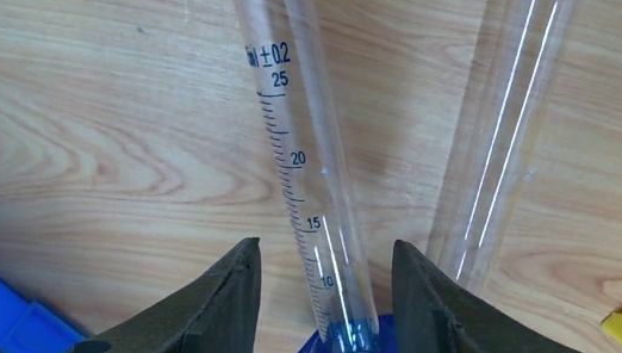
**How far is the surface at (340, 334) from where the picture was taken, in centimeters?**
16.3

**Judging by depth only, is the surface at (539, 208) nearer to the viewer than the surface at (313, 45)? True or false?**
false

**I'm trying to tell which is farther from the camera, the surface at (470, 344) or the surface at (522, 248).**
surface at (522, 248)

